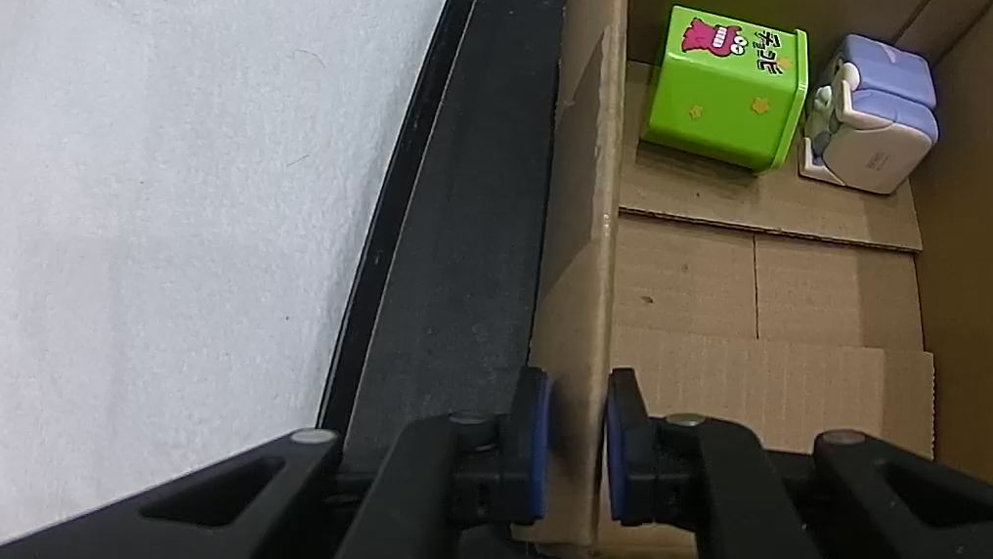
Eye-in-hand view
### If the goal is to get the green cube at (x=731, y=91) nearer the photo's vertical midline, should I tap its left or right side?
Right.

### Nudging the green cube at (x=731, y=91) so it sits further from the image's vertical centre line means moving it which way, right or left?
Right.

